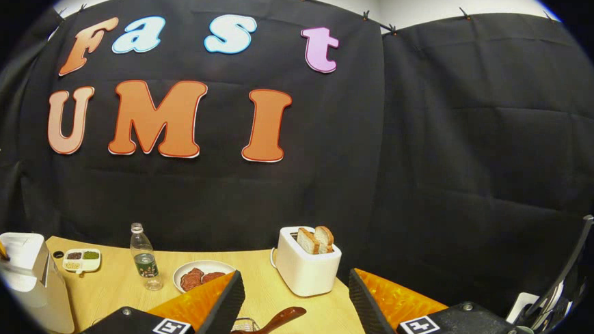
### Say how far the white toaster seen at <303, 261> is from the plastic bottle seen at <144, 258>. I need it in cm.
As the crow flies, the white toaster seen at <303, 261> to the plastic bottle seen at <144, 258> is 41.3 centimetres.

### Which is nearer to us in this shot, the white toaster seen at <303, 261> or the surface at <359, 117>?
Between the white toaster seen at <303, 261> and the surface at <359, 117>, the lens is nearest to the white toaster seen at <303, 261>.

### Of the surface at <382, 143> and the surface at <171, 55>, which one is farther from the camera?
Ranking the surface at <171, 55> and the surface at <382, 143> by depth, the farther comes out as the surface at <382, 143>.

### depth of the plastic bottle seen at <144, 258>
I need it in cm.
Relative to the camera, the plastic bottle seen at <144, 258> sits at a depth of 41.1 centimetres.

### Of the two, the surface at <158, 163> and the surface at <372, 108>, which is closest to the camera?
Of the surface at <158, 163> and the surface at <372, 108>, nearest the camera position is the surface at <158, 163>.

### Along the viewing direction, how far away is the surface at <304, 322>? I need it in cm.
The surface at <304, 322> sits 39.5 centimetres from the camera.

